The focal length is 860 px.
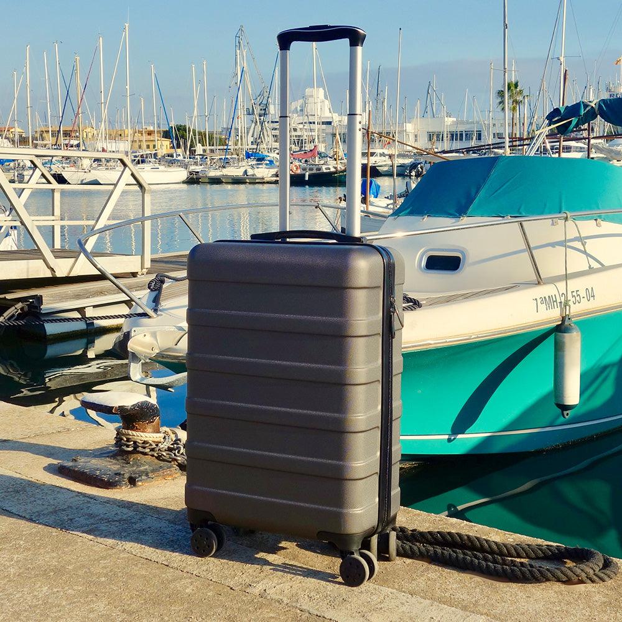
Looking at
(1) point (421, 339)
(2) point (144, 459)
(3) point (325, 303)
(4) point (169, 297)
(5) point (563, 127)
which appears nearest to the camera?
(3) point (325, 303)

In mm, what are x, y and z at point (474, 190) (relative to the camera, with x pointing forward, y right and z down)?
(7270, 1385, -1026)

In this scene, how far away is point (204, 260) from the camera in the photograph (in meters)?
3.01

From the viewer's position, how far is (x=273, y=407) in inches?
115

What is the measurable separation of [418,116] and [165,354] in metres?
66.6

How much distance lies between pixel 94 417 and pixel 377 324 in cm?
414

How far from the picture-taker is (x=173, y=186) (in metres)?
69.5

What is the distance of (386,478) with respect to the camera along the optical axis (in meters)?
2.97

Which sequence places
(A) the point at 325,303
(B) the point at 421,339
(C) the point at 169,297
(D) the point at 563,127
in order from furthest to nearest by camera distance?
1. (D) the point at 563,127
2. (C) the point at 169,297
3. (B) the point at 421,339
4. (A) the point at 325,303

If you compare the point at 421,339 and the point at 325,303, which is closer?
the point at 325,303

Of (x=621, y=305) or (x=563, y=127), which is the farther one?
(x=563, y=127)

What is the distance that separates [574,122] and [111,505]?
813 cm

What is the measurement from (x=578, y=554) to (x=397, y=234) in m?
2.71

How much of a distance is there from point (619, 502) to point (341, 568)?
395 centimetres

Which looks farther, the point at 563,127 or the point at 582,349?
the point at 563,127

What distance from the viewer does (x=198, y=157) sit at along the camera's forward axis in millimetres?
76125

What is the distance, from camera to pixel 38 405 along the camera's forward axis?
913cm

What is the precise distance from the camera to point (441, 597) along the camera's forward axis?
2.81 meters

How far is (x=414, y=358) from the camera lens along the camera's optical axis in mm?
5602

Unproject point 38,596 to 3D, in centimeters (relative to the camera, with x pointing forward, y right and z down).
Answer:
(277, -88, 92)

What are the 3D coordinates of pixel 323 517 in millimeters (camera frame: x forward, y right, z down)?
(2887, 43, 695)

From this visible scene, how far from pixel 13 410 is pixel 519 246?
3966mm

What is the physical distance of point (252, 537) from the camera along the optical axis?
3.27m
